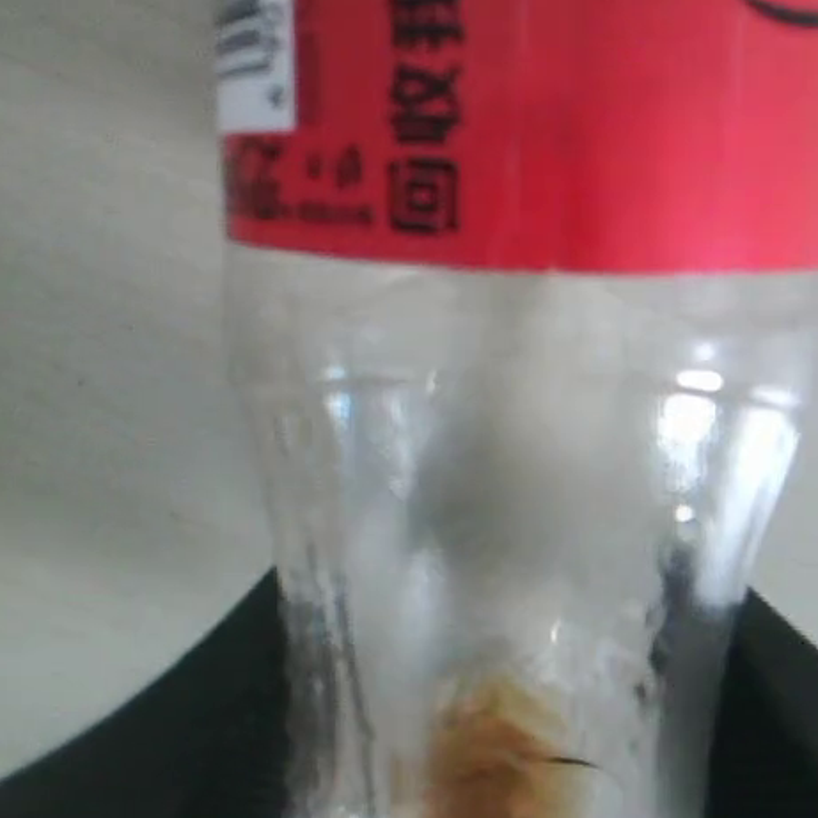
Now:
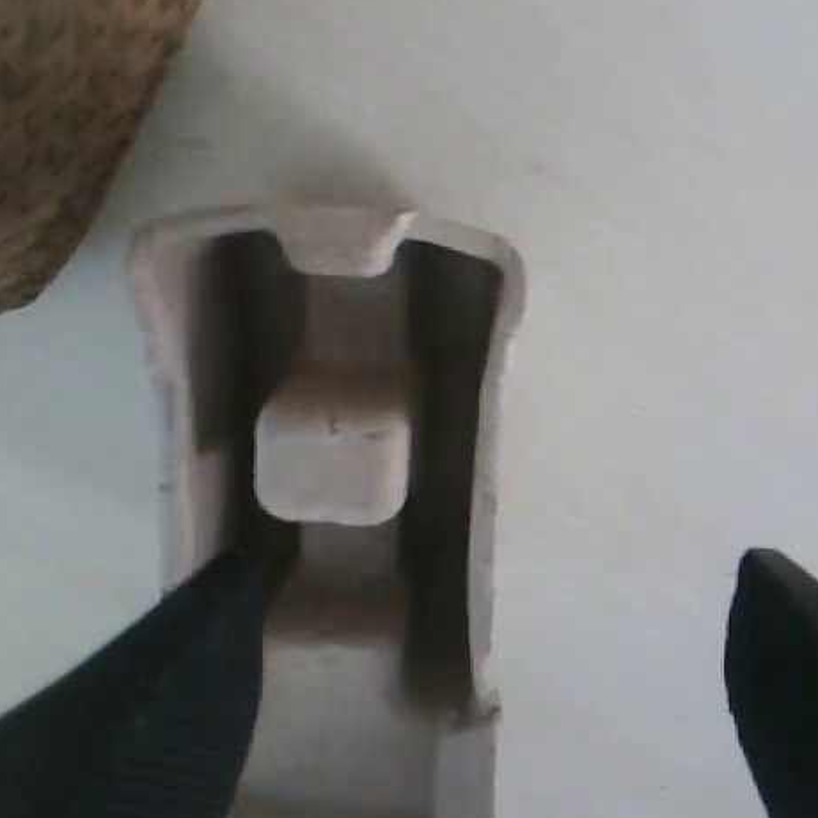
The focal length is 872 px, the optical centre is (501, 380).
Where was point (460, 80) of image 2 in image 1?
out of view
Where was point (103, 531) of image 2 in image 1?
out of view
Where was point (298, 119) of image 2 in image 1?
out of view
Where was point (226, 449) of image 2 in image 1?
out of view
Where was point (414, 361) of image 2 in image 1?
out of view
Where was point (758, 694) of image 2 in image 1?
on the gripper
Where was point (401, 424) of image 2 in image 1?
out of view
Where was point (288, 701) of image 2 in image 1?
out of view
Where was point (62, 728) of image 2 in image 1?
on the gripper
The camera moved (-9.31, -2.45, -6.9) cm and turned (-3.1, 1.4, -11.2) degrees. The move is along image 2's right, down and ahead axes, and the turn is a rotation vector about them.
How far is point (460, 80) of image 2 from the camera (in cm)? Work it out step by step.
Same point in image 1: out of view, so can't triangulate
Estimated depth ≈ 17.3 cm
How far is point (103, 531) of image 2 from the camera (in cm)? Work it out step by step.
Same point in image 1: out of view, so can't triangulate
Estimated depth ≈ 20.0 cm
